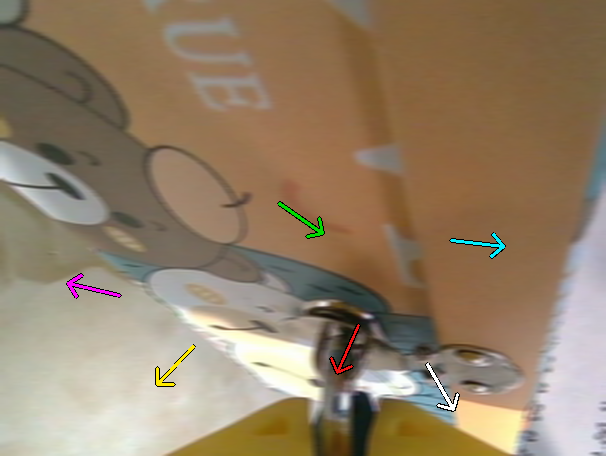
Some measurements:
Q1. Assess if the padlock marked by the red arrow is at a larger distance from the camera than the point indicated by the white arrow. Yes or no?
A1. No.

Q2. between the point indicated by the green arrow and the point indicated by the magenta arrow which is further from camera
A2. The point indicated by the magenta arrow.

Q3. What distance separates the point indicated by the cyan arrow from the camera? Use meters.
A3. About 0.050 m.

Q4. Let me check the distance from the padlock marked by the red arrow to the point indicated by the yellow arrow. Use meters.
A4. About 0.076 m.

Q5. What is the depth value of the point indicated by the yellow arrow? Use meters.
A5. About 0.138 m.

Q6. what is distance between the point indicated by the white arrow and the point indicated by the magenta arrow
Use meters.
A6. About 0.079 m.

